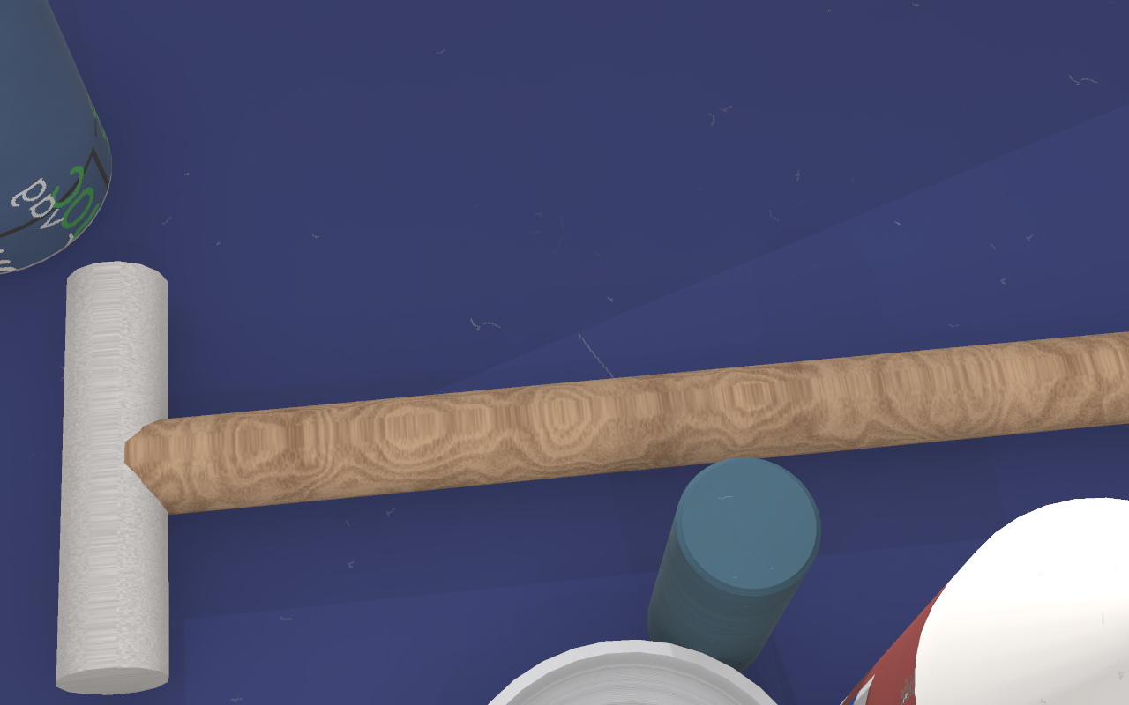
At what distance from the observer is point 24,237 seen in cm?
42.1

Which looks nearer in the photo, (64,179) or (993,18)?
(64,179)

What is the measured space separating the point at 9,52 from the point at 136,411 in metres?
0.094

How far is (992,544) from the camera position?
0.276 meters

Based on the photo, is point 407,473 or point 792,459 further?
point 792,459

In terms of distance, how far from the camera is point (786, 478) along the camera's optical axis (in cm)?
33.2

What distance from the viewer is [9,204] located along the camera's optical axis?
40.6 cm

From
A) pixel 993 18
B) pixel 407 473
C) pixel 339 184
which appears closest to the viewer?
pixel 407 473

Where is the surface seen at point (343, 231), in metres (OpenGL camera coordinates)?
(-0.064, 0.035, -0.447)

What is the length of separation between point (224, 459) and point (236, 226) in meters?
0.086

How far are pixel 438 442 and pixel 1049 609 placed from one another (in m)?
0.182

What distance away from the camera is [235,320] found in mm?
434

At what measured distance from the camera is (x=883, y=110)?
1.543 feet

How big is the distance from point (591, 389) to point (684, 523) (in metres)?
0.081

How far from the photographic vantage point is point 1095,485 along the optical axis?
1.379 ft

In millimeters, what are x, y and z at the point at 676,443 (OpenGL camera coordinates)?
(29, -24, -399)

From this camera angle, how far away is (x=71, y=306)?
41.0 cm

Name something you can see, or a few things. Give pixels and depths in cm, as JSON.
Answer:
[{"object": "cylinder", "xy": [734, 560], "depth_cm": 32.4}]
